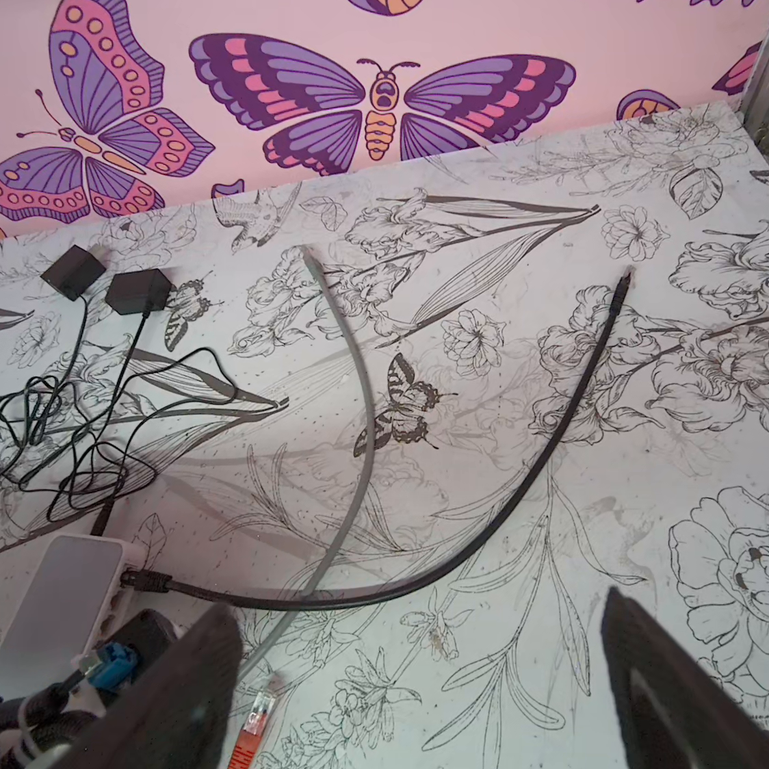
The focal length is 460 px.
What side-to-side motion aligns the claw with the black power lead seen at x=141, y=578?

Best guess: 193 millimeters to the left.

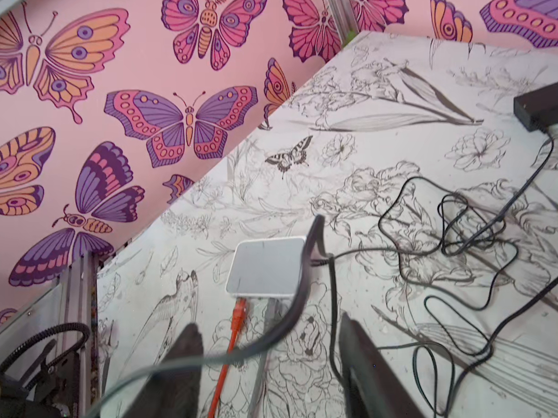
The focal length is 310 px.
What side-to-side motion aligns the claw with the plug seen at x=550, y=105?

Best guess: 294 millimeters to the right.

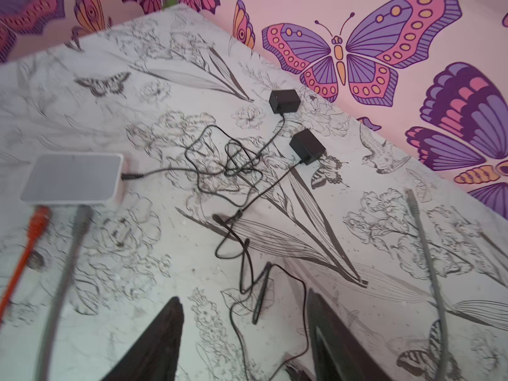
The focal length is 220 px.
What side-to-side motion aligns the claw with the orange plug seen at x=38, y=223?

Best guess: 235 millimeters to the left.

